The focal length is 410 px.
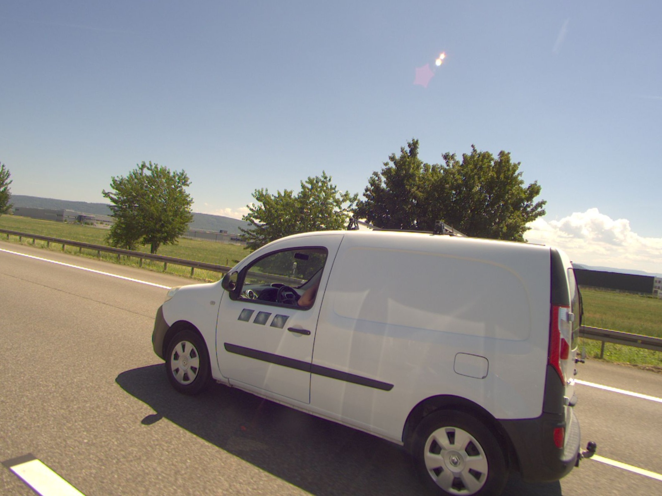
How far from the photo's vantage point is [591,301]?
2.49 m

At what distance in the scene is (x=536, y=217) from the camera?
670 inches

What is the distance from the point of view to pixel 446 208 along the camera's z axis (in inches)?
678

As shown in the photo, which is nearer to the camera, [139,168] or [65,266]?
[65,266]

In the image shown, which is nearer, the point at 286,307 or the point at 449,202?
the point at 286,307

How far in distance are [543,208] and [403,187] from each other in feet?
19.6

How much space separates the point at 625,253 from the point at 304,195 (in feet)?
61.6

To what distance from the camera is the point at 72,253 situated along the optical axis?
24308mm

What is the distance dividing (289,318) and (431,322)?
1206 mm

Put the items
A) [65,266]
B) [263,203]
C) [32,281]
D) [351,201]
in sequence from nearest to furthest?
[32,281] < [65,266] < [351,201] < [263,203]

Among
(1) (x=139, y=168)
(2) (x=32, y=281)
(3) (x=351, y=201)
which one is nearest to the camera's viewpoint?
(2) (x=32, y=281)

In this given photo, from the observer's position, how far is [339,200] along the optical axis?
67.2ft

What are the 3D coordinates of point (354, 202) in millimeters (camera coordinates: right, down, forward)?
(1188, -2232, 20796)

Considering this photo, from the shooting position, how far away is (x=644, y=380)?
8.26 metres

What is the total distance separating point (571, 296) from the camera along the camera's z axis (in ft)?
8.34

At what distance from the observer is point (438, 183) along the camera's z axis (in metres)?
17.4

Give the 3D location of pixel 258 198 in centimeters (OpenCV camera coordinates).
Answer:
(-400, -266, 2267)

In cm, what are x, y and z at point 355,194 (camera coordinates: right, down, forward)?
(122, -262, 2079)

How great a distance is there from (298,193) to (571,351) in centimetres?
1958

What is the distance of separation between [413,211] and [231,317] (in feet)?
51.2

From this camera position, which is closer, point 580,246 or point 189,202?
point 580,246

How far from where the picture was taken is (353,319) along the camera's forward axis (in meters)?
3.59

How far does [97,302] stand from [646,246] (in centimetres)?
946
